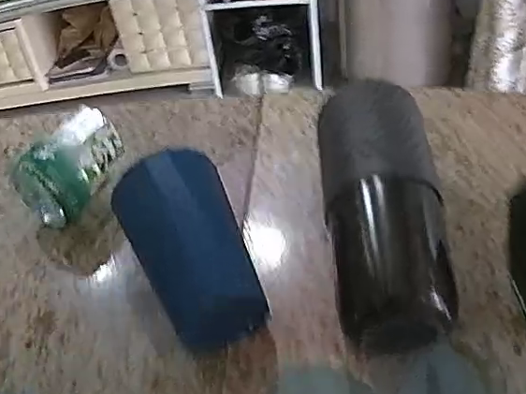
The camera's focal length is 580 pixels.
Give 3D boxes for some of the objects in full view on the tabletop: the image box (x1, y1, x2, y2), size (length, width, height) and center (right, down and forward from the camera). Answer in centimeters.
black cylindrical bottle: [318, 80, 458, 353], [16.8, 6.5, 7.7], [7.1, 1.5, 34.2] cm
dark blue cup: [111, 149, 270, 353], [10.7, 6.4, 7.3], [-4.1, 3.7, 34.2] cm

